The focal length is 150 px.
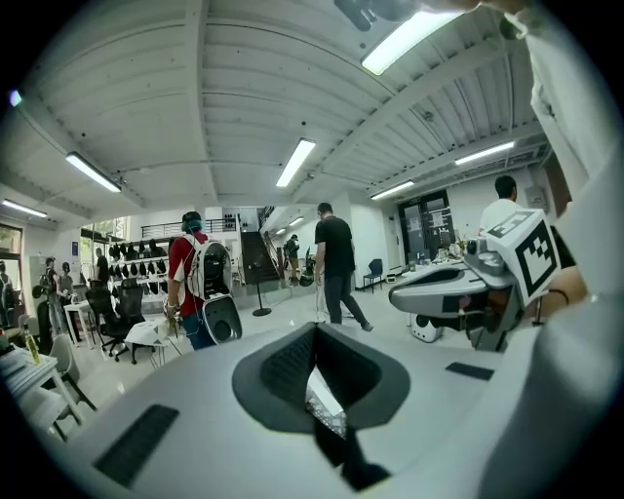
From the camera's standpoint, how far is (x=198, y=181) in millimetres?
2400

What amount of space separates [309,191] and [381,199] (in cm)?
245.8

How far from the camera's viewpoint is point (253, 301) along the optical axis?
3.538m

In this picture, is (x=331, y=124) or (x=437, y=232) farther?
(x=437, y=232)

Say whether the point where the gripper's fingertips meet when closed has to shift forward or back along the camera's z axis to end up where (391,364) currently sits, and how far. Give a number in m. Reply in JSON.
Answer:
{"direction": "back", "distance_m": 0.056}

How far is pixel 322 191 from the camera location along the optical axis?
3822 millimetres

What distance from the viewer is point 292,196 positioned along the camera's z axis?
384.8 centimetres

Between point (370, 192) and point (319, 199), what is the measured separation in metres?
1.510

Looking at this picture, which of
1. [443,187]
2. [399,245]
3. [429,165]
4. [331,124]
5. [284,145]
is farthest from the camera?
[399,245]

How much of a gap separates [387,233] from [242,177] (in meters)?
4.360

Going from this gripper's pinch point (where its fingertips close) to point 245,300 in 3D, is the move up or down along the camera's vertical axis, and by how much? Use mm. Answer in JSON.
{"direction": "down", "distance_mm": 1239}

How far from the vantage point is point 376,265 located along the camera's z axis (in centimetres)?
360.2

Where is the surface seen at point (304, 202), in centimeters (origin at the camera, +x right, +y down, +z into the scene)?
(-22.2, -138.0, 405.1)

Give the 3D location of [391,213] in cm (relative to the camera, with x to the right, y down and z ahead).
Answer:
(271.9, -126.2, 460.9)

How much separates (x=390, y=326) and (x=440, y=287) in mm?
2249

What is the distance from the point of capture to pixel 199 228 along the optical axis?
110.5cm

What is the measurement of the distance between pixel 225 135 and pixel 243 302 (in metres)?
3.517

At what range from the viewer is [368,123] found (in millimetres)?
1499

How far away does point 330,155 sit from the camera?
227.8cm

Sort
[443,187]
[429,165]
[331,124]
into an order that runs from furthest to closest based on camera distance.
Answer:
[443,187]
[429,165]
[331,124]

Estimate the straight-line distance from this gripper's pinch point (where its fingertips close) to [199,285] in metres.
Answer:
1.187

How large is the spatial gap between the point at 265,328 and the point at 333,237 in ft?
6.335

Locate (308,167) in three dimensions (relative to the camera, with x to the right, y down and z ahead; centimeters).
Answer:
(-7.6, -164.1, 264.7)

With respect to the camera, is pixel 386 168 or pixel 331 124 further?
pixel 386 168

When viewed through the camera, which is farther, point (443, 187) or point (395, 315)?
point (443, 187)

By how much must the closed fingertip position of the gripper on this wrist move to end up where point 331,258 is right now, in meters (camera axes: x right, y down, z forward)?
(0.205, 0.042, 1.552)

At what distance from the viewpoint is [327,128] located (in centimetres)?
166.8
